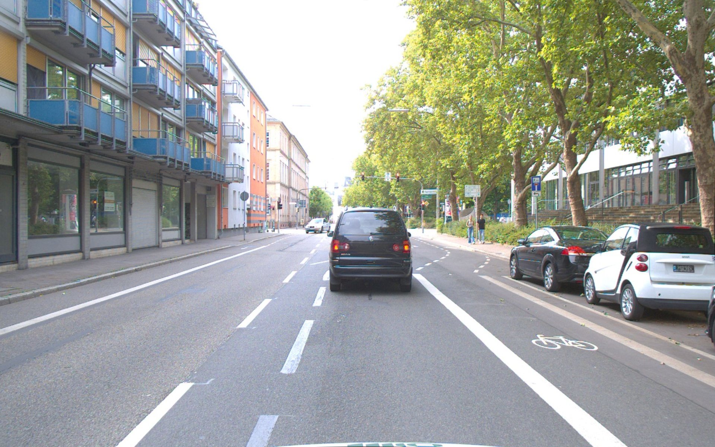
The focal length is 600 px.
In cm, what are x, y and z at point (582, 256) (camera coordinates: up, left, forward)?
(-74, -469, 1287)

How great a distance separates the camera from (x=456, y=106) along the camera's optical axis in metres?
37.1

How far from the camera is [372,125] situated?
53.0m

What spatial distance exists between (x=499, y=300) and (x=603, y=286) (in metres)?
1.90

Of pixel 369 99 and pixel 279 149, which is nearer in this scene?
pixel 369 99

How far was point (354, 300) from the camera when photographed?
11.3 metres

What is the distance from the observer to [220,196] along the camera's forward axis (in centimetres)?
4097

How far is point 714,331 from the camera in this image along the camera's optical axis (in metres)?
7.36

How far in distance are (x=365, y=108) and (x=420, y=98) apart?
8.37 m

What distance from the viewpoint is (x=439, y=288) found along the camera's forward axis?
13430 millimetres

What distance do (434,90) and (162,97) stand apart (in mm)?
15991

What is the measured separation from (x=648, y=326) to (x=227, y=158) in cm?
3783

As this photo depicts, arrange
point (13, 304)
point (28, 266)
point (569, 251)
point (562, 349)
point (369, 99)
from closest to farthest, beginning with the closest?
point (562, 349), point (13, 304), point (569, 251), point (28, 266), point (369, 99)

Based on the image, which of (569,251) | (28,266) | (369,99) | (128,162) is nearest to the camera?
(569,251)

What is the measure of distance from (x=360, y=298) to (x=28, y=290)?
7194 millimetres

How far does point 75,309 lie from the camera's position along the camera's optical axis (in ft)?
34.9

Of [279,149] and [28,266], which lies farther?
[279,149]

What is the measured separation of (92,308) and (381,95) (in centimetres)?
3941

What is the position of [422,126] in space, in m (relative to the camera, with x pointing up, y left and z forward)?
(7.43, -4.95, 50.39)

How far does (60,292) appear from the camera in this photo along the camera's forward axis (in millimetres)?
13598

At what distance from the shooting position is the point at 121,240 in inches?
943

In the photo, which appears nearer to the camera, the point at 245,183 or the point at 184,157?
the point at 184,157

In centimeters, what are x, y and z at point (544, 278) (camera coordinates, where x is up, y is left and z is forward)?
(-134, -434, 1440)
